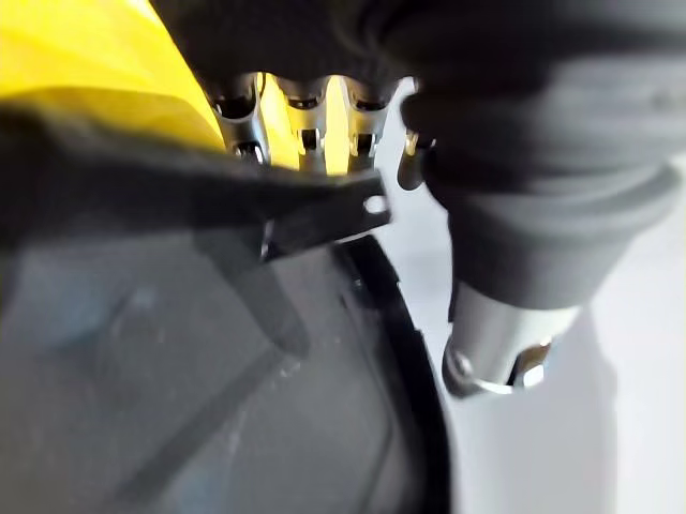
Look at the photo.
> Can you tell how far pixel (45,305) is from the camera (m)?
Approximately 0.151 metres.
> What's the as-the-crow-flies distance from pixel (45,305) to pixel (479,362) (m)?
approx 0.190 metres
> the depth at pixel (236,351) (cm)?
Close to 18.9 centimetres.
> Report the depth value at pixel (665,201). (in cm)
Close to 6.2 centimetres.
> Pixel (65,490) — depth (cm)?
14.1 centimetres from the camera.
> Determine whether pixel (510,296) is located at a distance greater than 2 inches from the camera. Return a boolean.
True
